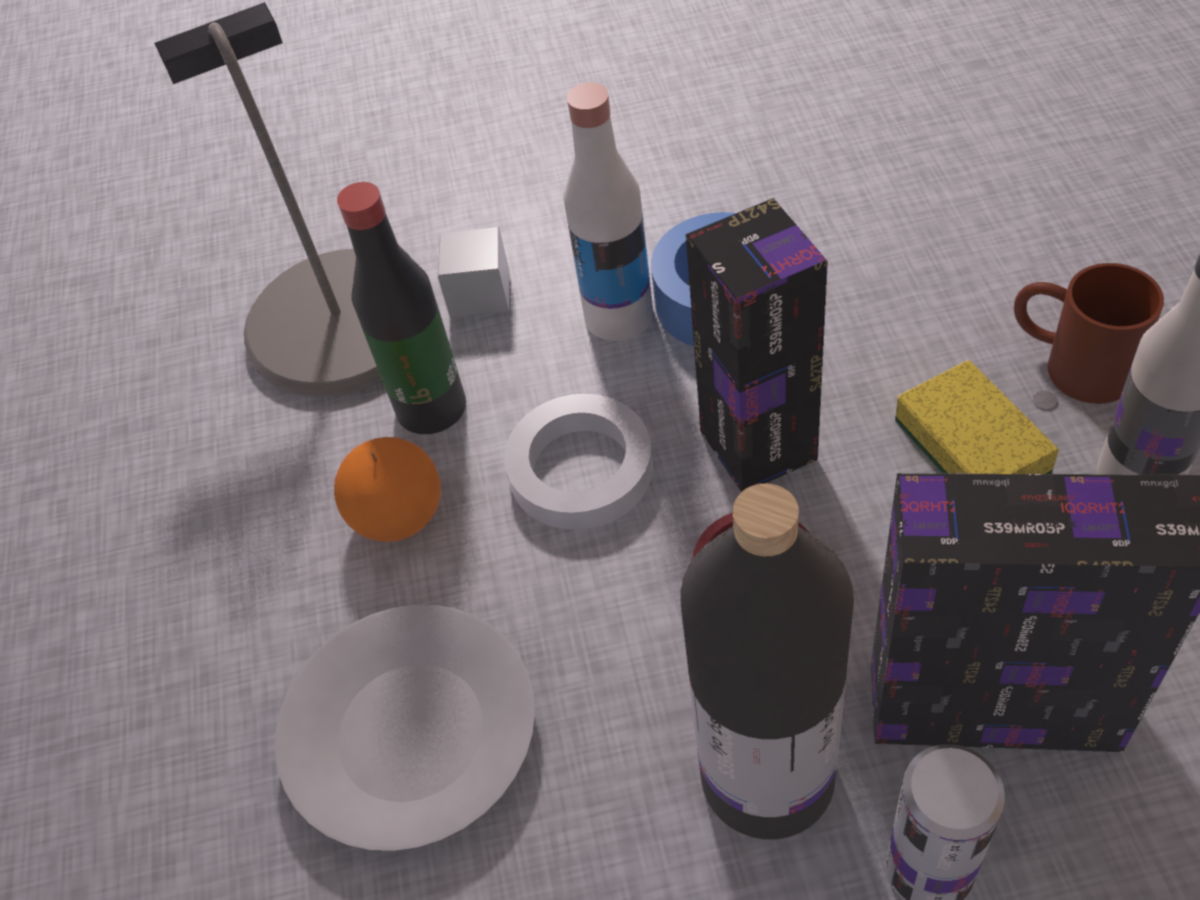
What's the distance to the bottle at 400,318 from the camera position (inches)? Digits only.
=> 36.3
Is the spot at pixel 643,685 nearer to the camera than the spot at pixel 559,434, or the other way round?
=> spot at pixel 643,685
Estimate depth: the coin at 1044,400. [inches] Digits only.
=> 38.6
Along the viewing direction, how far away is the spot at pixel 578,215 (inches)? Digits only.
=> 37.9
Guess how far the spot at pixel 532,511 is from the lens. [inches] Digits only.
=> 37.8
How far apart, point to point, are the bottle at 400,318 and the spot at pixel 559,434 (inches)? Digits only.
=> 6.6
